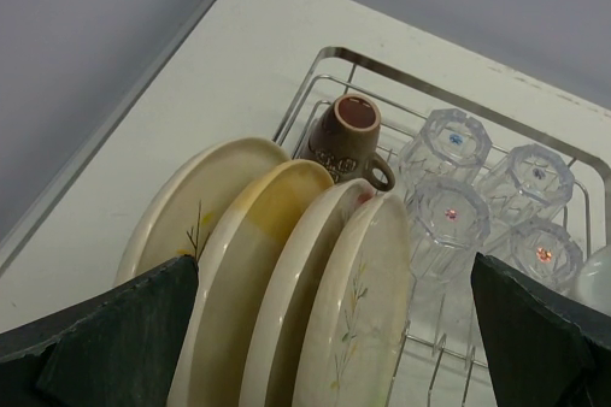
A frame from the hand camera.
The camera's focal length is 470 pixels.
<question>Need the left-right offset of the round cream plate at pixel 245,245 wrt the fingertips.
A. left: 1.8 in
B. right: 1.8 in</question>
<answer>A</answer>
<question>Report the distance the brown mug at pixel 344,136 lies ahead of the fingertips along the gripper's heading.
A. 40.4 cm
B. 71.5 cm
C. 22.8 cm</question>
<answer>C</answer>
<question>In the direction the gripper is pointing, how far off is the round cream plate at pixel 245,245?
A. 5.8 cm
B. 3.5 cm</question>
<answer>A</answer>
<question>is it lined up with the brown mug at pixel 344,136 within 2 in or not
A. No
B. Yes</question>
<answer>A</answer>
